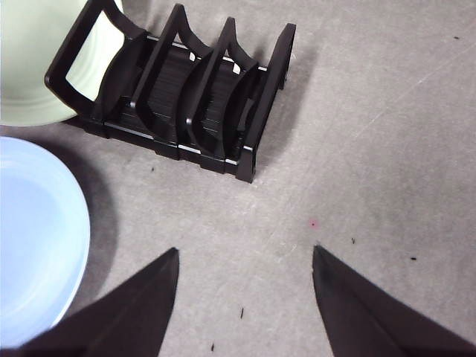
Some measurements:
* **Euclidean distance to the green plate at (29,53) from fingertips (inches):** 13
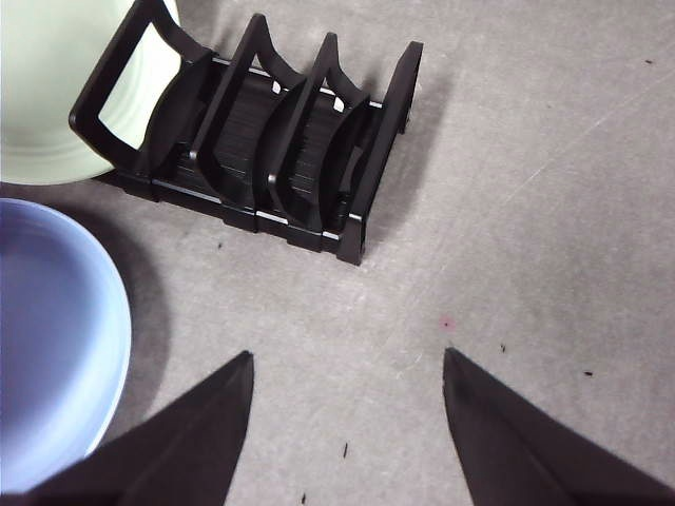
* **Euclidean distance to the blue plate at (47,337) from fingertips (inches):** 10
